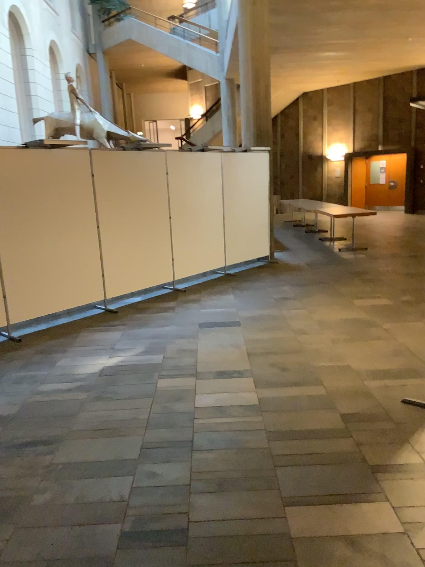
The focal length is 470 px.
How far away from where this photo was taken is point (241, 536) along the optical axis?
2061 mm

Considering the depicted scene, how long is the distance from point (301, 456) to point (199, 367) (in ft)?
4.85

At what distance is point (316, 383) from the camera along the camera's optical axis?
3.53 meters

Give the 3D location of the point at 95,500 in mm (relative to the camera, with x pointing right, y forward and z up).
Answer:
(-577, 2334, -1106)

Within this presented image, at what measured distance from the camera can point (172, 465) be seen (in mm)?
2598

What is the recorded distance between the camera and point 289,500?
227 cm

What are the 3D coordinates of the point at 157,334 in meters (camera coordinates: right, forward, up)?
(-0.56, 4.85, -0.59)

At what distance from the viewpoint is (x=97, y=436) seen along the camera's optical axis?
2930 millimetres

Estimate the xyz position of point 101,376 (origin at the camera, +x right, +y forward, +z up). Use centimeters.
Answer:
(-89, 382, -80)

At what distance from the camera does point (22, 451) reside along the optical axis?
2.81 metres

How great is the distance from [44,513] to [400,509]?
168 cm

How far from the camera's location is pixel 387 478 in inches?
94.4

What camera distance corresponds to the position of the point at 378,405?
10.3 feet

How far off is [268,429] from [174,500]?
2.68 ft

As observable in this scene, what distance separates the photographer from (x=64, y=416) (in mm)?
3201
